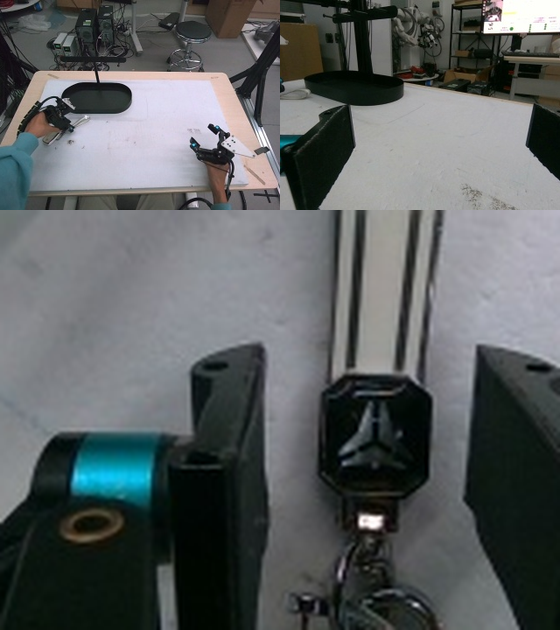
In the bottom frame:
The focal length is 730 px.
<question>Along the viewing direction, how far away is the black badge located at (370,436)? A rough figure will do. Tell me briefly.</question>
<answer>The distance between the lens and the black badge located at (370,436) is 9 centimeters.</answer>
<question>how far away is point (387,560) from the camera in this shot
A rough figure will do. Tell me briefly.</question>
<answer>Along the camera's viewing axis, point (387,560) is 11 centimeters out.</answer>
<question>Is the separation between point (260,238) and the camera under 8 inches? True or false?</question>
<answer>True.</answer>
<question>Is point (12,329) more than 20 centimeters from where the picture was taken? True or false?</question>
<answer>False.</answer>
